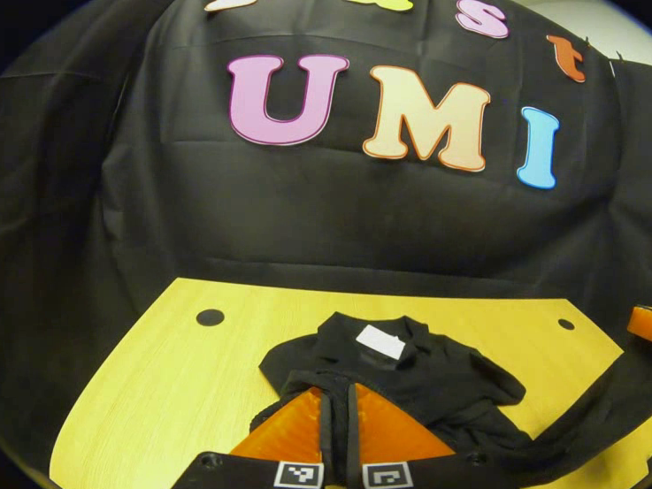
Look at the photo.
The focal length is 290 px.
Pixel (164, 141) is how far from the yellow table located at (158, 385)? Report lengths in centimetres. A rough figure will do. 67 centimetres
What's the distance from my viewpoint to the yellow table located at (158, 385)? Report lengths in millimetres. 270 millimetres
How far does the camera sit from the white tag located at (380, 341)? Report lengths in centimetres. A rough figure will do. 40 centimetres
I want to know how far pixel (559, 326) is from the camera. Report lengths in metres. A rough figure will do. 0.46 metres
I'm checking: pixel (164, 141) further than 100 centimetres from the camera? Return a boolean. False
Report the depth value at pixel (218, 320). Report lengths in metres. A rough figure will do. 0.43 metres
